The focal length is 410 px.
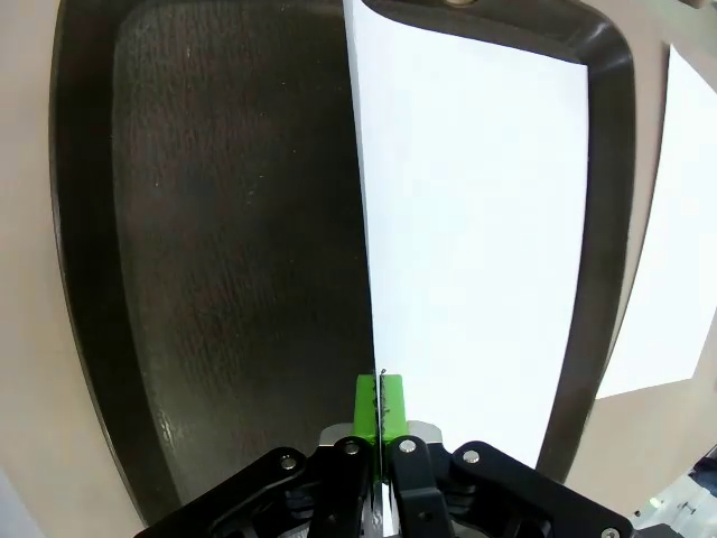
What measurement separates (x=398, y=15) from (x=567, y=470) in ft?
1.06

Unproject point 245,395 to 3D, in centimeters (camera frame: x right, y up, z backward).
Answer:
(-5.6, -6.0, -19.1)

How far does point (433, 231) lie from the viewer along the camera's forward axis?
0.633 ft

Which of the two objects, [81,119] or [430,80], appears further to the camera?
[430,80]

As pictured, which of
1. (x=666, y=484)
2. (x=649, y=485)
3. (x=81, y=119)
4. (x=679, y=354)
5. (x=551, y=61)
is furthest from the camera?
(x=666, y=484)

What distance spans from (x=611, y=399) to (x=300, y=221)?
0.31m

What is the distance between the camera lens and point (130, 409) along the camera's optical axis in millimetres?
166

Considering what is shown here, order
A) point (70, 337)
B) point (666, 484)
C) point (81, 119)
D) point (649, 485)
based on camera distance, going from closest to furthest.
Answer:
point (81, 119), point (70, 337), point (649, 485), point (666, 484)

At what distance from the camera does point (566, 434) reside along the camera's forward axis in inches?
10.37

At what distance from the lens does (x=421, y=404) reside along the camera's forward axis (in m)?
0.22

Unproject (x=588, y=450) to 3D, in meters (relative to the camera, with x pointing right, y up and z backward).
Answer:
(0.215, -0.163, -0.311)

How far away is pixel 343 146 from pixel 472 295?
0.336 ft

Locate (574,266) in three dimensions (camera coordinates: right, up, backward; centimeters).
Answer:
(13.5, 0.5, -22.8)

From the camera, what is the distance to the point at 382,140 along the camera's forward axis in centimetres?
17.3

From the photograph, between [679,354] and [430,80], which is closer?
[430,80]

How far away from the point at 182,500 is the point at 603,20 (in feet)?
1.20

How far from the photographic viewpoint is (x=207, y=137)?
0.509ft

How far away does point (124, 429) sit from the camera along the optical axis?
0.16 m

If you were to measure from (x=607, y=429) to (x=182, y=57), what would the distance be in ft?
1.40

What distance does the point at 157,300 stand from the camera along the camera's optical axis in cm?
16.5

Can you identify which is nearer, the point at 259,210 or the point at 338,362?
the point at 259,210

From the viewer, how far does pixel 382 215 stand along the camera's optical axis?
183mm

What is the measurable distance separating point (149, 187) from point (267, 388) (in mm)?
110
